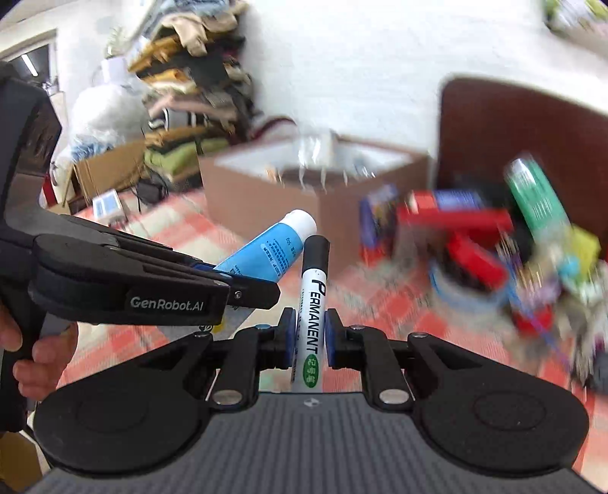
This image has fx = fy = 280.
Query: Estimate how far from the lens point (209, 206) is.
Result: Approx. 51.2 cm.
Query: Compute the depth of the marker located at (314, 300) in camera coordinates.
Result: Approx. 14.5 cm.
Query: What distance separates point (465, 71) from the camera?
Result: Approx. 32.0 cm.
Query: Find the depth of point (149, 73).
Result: Approx. 59.7 cm.
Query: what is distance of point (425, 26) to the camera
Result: Approx. 32.0 cm.
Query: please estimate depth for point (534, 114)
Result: Approx. 26.5 cm.
